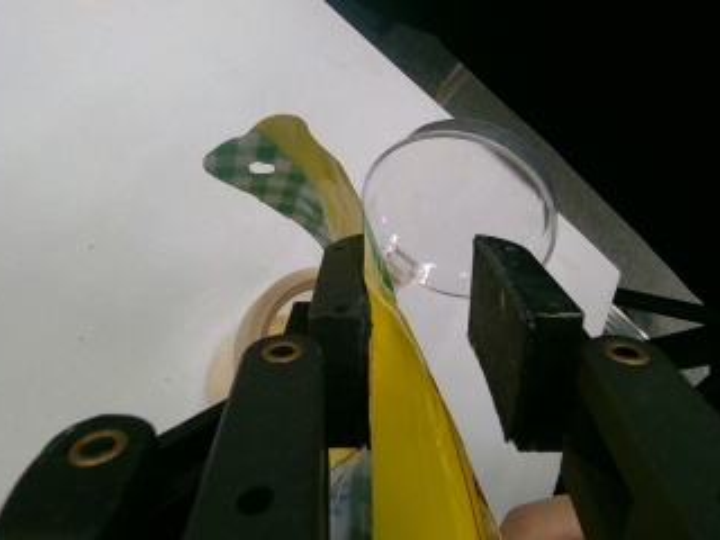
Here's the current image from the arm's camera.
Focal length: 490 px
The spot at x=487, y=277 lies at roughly 3.9 in from the camera.
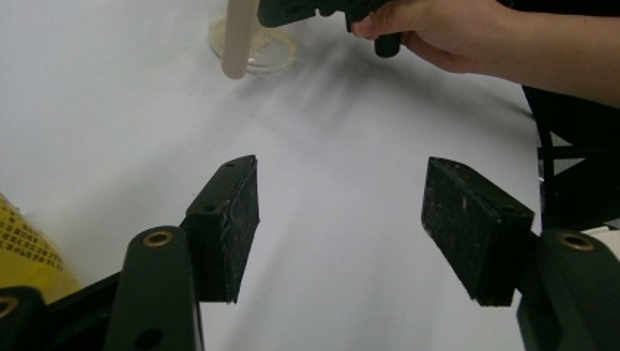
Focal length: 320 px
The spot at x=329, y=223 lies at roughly 8.5 in from the camera.
